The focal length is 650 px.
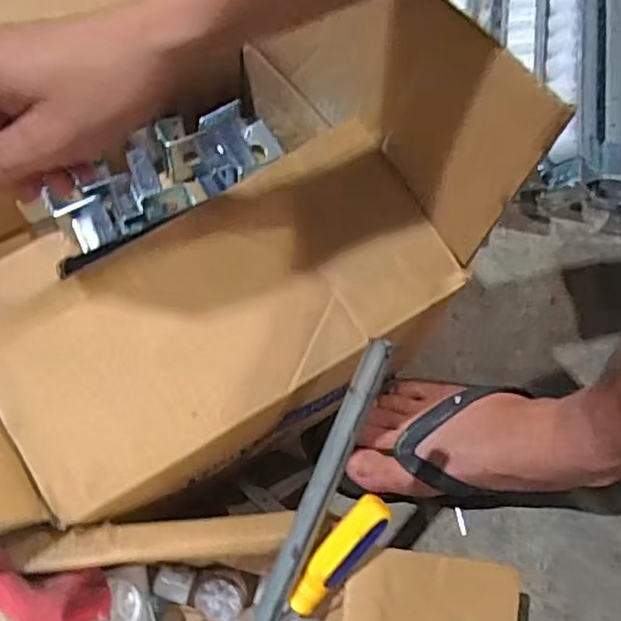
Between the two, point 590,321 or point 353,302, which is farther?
point 590,321

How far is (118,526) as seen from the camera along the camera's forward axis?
0.386m

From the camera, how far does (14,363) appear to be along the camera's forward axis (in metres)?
0.376

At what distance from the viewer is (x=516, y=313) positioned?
65.1 centimetres

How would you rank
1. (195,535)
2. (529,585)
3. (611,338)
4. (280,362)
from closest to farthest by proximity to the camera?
1. (195,535)
2. (280,362)
3. (529,585)
4. (611,338)

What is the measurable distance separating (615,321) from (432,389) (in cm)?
22.1

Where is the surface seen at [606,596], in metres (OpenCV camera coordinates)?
(0.227, 0.226, 0.526)

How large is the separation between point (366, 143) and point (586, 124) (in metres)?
0.371

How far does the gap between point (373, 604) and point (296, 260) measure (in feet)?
0.732

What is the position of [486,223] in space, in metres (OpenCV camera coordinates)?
(0.103, -0.050, 0.417)

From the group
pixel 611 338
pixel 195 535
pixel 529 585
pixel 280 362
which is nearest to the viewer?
pixel 195 535

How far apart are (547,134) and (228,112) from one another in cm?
31.1

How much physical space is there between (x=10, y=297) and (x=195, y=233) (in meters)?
0.209

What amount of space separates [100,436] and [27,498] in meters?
0.055

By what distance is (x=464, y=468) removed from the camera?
19.66 inches

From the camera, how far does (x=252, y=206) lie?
1.442 feet

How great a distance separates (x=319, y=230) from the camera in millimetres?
446

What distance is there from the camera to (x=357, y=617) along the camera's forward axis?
38.1 cm

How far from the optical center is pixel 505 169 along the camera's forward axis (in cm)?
38.4

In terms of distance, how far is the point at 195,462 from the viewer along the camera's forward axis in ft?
1.297

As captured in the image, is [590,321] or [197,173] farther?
[590,321]

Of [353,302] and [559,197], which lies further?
[559,197]

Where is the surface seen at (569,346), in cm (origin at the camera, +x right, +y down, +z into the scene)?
(23.4, 3.7, 63.8)
